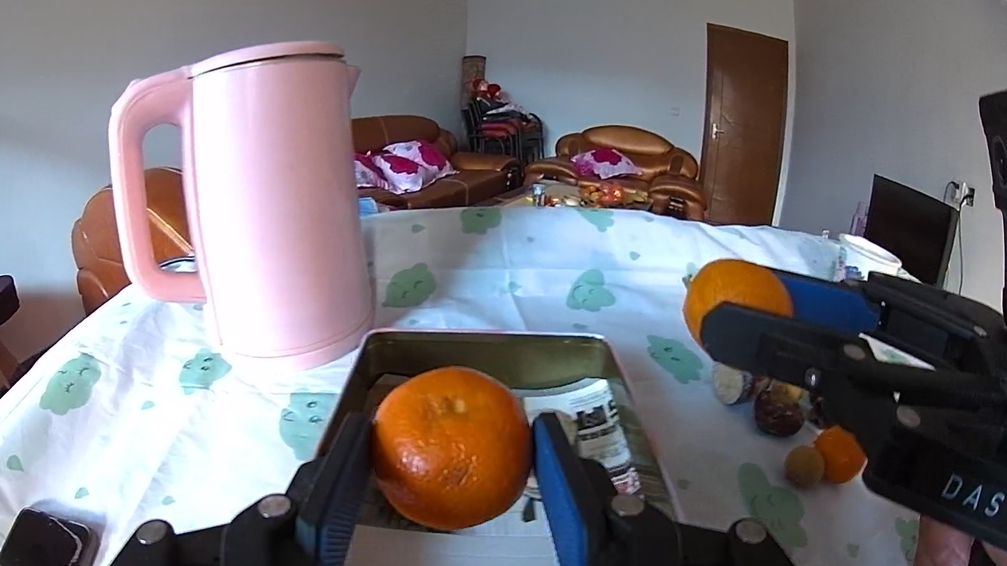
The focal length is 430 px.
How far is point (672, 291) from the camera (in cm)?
41.5
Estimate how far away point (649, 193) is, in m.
2.975
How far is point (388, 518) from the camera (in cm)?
18.6
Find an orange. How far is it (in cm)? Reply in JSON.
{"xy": [454, 451], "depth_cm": 10.2}
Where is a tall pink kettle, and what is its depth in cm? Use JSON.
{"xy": [263, 117], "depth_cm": 22.6}
